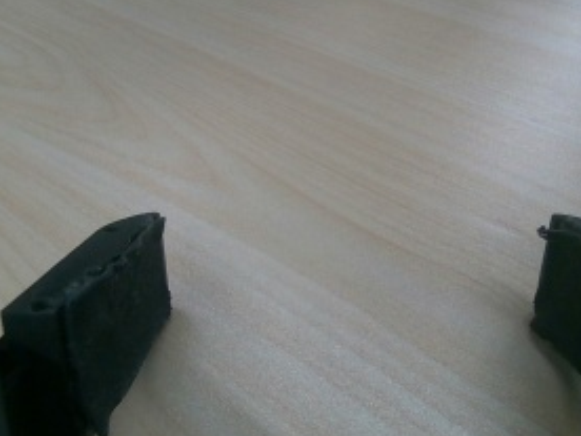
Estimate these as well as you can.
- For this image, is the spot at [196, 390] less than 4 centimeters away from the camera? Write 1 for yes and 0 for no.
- 0
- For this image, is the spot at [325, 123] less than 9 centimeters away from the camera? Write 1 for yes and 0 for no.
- 0
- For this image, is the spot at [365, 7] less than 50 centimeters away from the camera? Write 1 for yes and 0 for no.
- 1
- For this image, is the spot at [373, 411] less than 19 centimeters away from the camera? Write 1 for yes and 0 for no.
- 1
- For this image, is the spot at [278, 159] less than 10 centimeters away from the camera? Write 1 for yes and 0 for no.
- 0
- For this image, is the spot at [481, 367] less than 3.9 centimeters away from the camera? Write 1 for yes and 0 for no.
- 0
